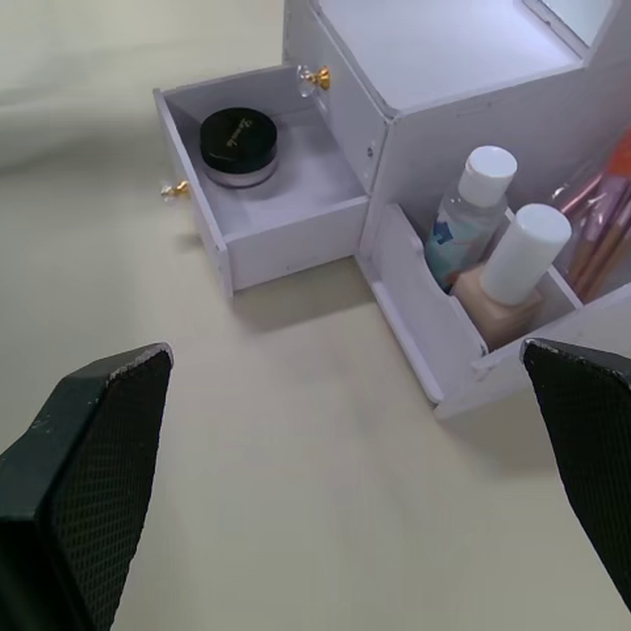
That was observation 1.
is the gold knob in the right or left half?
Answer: left
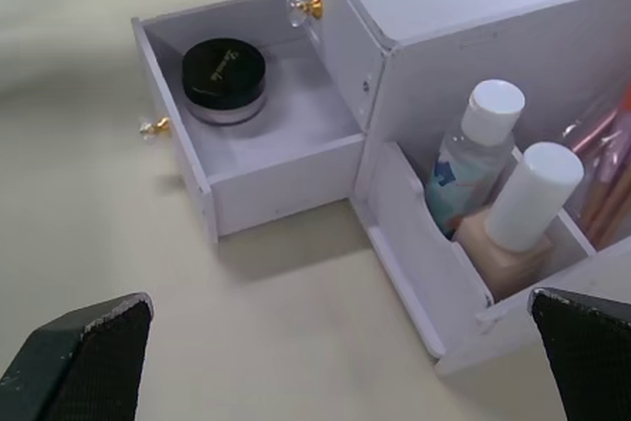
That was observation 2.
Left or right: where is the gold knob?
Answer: left
